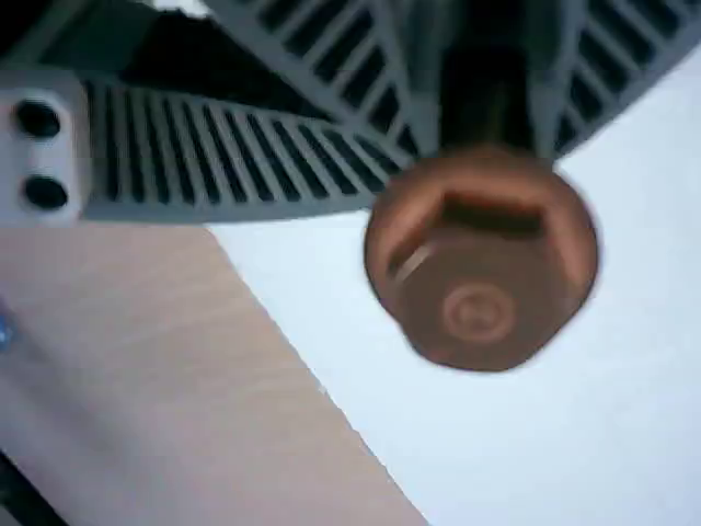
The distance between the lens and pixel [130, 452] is 20.4 cm.
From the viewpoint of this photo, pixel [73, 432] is 20.0 cm away.
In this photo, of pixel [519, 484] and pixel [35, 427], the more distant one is pixel [519, 484].
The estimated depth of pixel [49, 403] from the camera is 20.2 cm.
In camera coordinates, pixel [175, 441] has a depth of 21.3 cm.
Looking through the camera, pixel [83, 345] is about 22.0 cm away.
